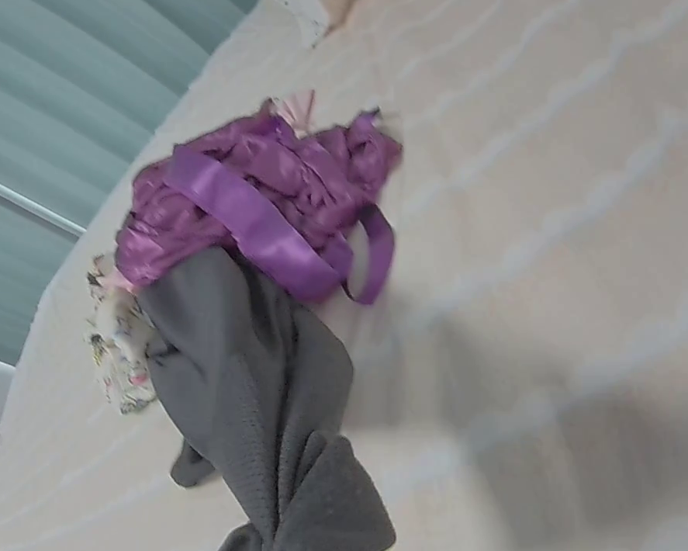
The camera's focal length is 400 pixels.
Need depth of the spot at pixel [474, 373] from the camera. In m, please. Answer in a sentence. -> The spot at pixel [474, 373] has a depth from the camera of 0.200 m.
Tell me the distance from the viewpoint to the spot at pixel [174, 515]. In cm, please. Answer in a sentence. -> The range from the camera to the spot at pixel [174, 515] is 29.1 cm.
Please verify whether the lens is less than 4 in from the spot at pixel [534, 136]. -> Nope.
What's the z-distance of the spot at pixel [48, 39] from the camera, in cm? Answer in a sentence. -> In this image, the depth of the spot at pixel [48, 39] is roughly 113.6 cm.
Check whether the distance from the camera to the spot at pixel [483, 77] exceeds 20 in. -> Nope.
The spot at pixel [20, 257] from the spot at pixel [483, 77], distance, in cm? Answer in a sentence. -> In the real scene, the spot at pixel [20, 257] and the spot at pixel [483, 77] are separated by 232.8 cm, point to point.
